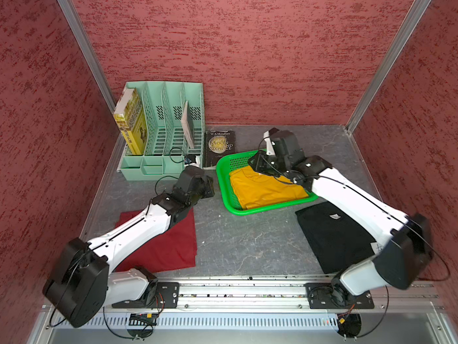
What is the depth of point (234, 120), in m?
1.250
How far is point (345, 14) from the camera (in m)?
0.847
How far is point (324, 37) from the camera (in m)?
0.909
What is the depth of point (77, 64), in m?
0.899
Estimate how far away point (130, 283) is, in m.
0.573
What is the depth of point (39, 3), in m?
0.714
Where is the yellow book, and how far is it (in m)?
(129, 118), 0.948 m
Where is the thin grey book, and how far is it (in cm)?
(186, 120), 100.0 cm
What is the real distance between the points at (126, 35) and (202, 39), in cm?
29.1
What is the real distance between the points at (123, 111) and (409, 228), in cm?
90.7
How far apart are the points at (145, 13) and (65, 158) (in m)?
0.581
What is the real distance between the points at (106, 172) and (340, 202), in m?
1.001
